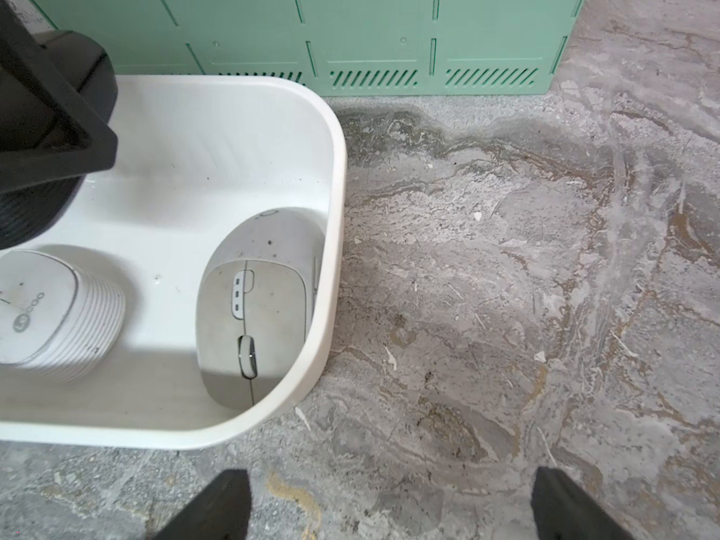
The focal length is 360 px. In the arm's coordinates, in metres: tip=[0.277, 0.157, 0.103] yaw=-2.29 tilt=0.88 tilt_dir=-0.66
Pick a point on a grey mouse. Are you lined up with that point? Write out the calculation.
Grey mouse: pixel (258, 290)
Going straight down, the gripper lands at: (418, 473)
Offset right in the picture ≈ -0.076 m
Offset up in the picture ≈ 0.074 m
Picture right, in the arm's axes = (cos(yaw), sin(yaw)) = (cos(-2.29), sin(-2.29)) = (-0.659, -0.752)
Picture up, in the arm's axes = (-sin(yaw), cos(yaw)) = (0.752, -0.659)
Move = offset right × picture right + offset up × picture up = -0.076 × (-0.659, -0.752) + 0.074 × (0.752, -0.659) = (0.106, 0.008) m
New position = tip + move = (0.277, 0.157) + (0.106, 0.008) = (0.383, 0.165) m
Length of the move = √(0.106² + 0.008²) = 0.106 m
Lined up (within 0.02 m)? 0.106 ≥ 0.02, so no
